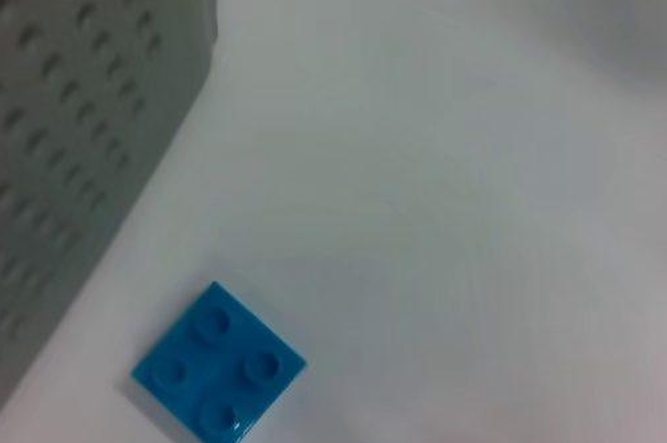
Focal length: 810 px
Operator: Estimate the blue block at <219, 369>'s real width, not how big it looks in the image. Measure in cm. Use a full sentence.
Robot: The real width of the blue block at <219, 369> is roughly 3.0cm.
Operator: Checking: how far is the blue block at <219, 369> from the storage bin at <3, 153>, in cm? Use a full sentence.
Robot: Taking depth into account, the blue block at <219, 369> and the storage bin at <3, 153> are 9.4cm apart.
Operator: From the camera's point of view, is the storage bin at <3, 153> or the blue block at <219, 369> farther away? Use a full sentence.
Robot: Of the pair the blue block at <219, 369> and the storage bin at <3, 153>, the one farther out is the blue block.
